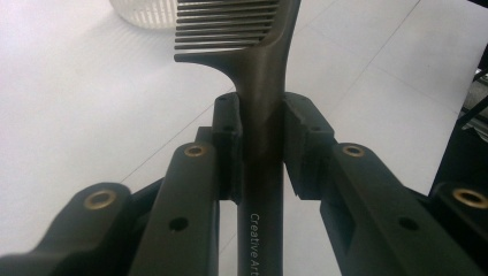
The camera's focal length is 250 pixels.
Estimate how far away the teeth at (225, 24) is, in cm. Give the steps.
True span ≈ 3.4 cm
Endpoints: (178, 24), (271, 24)
Span in the image = 271 - 178 = 93 px
Distance = focal length * true span / span in the image = 250 * 3.4 / 93 = 9.1 cm
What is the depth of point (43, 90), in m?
0.228
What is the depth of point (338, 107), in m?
0.257
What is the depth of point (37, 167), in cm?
19.2
